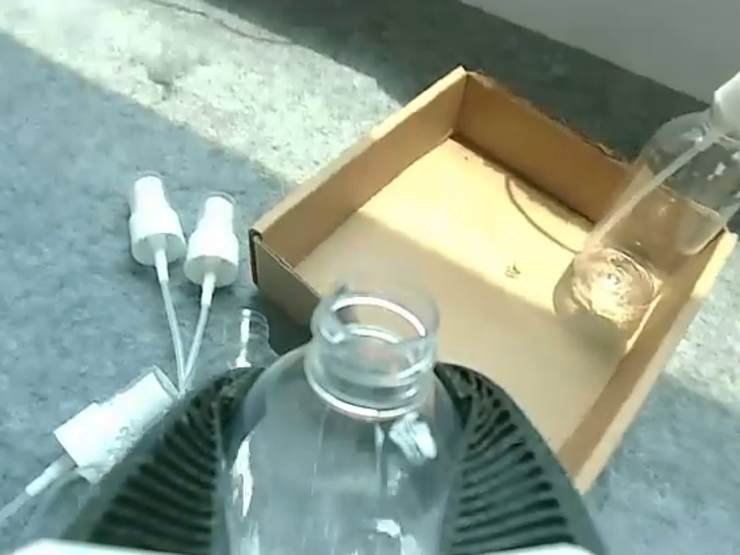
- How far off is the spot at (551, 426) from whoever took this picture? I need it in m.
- roughly 0.251 metres
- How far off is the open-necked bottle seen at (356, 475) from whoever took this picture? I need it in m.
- roughly 0.096 metres
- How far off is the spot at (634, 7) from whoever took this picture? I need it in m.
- roughly 0.360 metres
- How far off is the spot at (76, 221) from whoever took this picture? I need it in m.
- roughly 0.285 metres
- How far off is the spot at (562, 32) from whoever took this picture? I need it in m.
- roughly 0.392 metres
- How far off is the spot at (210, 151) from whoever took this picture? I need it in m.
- roughly 0.316 metres
